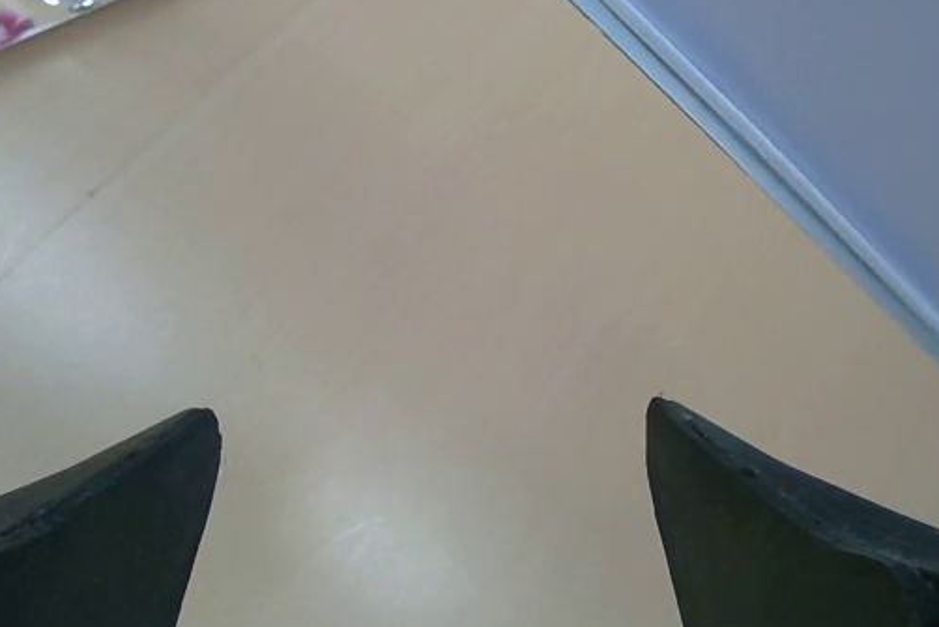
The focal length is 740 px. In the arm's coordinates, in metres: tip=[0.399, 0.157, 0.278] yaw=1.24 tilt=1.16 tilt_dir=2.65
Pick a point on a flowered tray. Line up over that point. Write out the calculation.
Flowered tray: at (14, 19)
Where the gripper would land: (290, 482)
Offset right in the picture ≈ -0.151 m
Offset up in the picture ≈ 0.227 m
Picture right, in the arm's axes = (cos(yaw), sin(yaw)) = (cos(1.24), sin(1.24)) = (0.325, 0.946)
Picture up, in the arm's axes = (-sin(yaw), cos(yaw)) = (-0.946, 0.325)
Move = offset right × picture right + offset up × picture up = -0.151 × (0.325, 0.946) + 0.227 × (-0.946, 0.325) = (-0.264, -0.069) m
Target = tip + move = (0.399, 0.157) + (-0.264, -0.069) = (0.135, 0.088) m
Length of the move = √((-0.264)² + (-0.069)²) = 0.273 m
Already lined up (within 0.02 m)? 0.273 ≥ 0.02, so no
